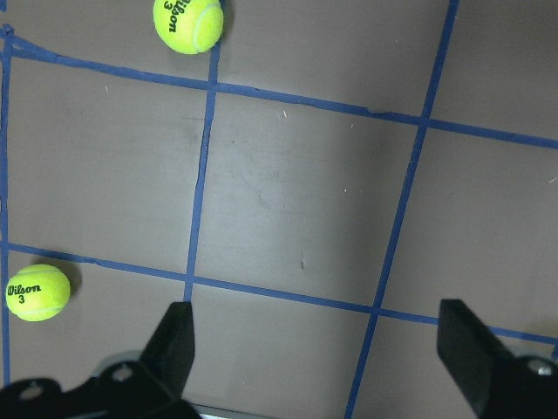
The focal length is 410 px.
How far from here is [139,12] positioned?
0.439m

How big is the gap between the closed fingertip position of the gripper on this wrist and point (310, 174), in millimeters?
328

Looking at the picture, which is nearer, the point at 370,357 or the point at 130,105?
the point at 130,105

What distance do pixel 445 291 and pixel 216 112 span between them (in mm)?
353

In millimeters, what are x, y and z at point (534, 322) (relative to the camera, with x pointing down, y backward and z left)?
(145, -515, -314)

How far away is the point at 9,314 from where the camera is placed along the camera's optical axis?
546 millimetres

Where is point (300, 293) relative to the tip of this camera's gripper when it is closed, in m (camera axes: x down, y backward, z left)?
(0.070, -0.359, -0.007)

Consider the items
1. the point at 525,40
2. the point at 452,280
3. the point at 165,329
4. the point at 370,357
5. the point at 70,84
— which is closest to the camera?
the point at 165,329

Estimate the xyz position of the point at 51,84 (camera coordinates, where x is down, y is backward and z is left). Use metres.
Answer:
(-0.141, -0.463, 0.267)

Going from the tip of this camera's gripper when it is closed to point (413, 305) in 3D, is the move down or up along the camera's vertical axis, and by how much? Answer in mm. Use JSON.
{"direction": "down", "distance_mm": 85}

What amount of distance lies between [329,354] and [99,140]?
15.46 inches

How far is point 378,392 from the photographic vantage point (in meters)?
0.552

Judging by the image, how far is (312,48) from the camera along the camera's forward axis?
1.446ft

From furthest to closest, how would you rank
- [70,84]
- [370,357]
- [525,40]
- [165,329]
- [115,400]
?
[370,357] → [70,84] → [525,40] → [165,329] → [115,400]

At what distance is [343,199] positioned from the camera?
48.3 centimetres

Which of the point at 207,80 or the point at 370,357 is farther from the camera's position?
the point at 370,357

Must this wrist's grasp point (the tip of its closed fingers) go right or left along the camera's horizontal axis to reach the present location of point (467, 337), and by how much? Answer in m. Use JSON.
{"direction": "right", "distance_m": 0.042}

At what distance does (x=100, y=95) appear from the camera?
464mm

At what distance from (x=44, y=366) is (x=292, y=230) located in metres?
0.402

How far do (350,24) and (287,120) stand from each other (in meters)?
0.121

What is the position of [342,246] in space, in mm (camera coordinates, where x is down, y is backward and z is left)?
(47, -499, -69)

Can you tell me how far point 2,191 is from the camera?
500 mm

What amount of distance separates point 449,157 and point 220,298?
0.328m

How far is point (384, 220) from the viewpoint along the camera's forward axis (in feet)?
1.602

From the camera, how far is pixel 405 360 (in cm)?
53.7

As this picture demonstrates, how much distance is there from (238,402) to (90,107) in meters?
0.429

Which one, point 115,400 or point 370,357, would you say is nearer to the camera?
point 115,400
